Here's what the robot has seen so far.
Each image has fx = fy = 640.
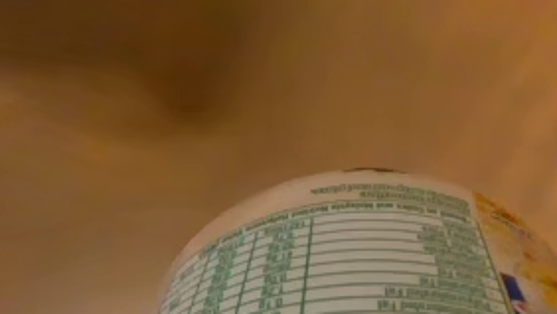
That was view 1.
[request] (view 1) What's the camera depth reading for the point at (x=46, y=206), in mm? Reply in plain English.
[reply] Roughly 172 mm.
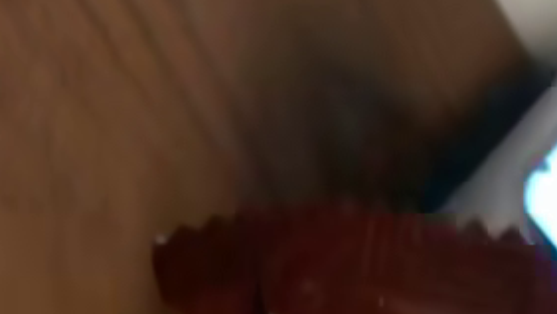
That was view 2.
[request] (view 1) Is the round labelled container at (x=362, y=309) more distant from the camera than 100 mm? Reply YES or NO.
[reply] NO.
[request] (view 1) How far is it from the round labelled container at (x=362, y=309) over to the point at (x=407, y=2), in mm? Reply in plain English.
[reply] approx 136 mm
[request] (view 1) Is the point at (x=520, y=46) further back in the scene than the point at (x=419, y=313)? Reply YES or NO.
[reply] YES.
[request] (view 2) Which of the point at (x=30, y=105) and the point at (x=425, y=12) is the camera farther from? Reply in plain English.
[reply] The point at (x=425, y=12), I'd say.
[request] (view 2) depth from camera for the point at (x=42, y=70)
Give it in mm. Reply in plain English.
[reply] Looks like 184 mm.
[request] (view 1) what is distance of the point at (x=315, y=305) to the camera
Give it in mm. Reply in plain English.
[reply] Estimated at 64 mm.
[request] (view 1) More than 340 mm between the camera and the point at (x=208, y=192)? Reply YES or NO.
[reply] NO.
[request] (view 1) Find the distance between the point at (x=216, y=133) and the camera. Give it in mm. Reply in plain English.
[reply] It's 177 mm away.
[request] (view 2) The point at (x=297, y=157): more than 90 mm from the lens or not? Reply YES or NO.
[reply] YES.
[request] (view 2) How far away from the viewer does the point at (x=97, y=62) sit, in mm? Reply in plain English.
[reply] Somewhere near 191 mm.
